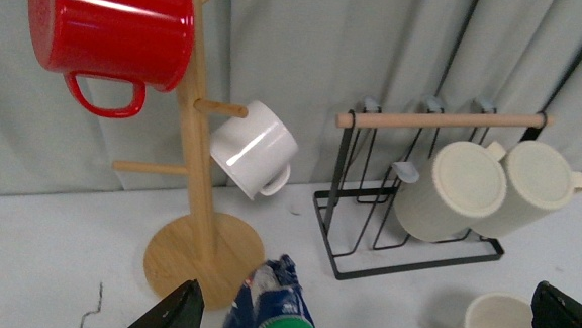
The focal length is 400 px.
Prompt: Would shoving the red mug leftward bring it closer to the middle of the picture?
Response: no

Prompt: If the gripper must move away from the cup, should it shift right or left in this view?
Response: right

Prompt: If the box drawn around the red mug is expanded until it covers the cup too, which vertical edge of the box stays where it was, the left or right one?
Response: left

Prompt: If someone wrongly assumed the cup and the red mug were equally far from the camera, would they overestimate or underestimate how big the cup is compared with the red mug?
Response: underestimate

Prompt: Starting at the camera, which would the arm touch after the shorter straight move, the red mug or the cup?
Response: the red mug

